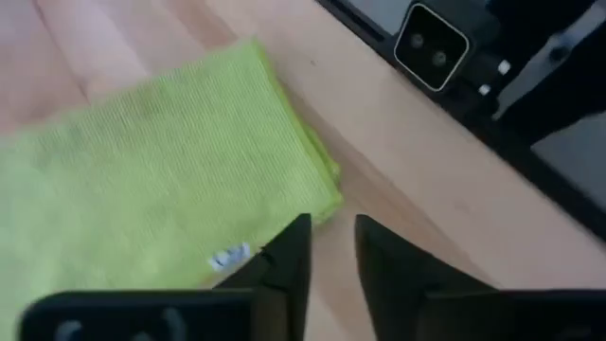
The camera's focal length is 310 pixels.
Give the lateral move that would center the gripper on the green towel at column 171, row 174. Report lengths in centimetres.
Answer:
That's 9 centimetres left.
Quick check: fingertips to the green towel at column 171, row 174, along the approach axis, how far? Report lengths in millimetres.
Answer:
80 millimetres ahead.
